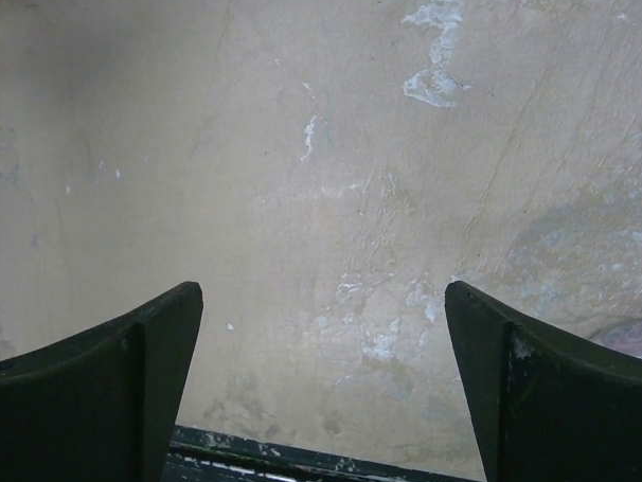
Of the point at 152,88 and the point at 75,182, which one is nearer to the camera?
the point at 152,88

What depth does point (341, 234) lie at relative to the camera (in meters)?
0.28

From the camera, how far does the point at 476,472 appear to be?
10.25 inches

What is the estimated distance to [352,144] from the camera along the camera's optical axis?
262mm

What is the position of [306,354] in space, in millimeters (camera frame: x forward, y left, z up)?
(303, 10, -83)

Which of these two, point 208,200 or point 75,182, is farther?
point 75,182

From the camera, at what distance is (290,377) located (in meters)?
0.31

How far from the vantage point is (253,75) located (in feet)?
0.93

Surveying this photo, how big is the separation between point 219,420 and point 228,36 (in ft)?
0.99

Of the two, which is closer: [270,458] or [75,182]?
[270,458]

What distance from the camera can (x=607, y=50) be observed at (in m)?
0.20

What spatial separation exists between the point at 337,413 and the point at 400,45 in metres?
0.25

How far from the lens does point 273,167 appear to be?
0.29 meters

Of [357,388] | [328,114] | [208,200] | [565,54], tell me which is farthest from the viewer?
[208,200]

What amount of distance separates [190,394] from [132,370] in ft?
0.97

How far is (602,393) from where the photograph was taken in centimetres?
6.4

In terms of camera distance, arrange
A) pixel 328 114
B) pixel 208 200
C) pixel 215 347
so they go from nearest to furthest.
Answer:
pixel 328 114
pixel 208 200
pixel 215 347

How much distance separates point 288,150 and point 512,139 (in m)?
0.14

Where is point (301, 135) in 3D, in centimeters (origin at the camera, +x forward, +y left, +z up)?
(27.6, 1.3, 7.0)

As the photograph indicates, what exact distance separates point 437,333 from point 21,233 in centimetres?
43.1

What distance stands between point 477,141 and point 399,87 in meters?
0.06

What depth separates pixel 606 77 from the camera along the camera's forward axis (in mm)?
199

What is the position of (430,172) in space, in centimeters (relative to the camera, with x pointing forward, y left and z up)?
(24.4, -6.4, 4.0)
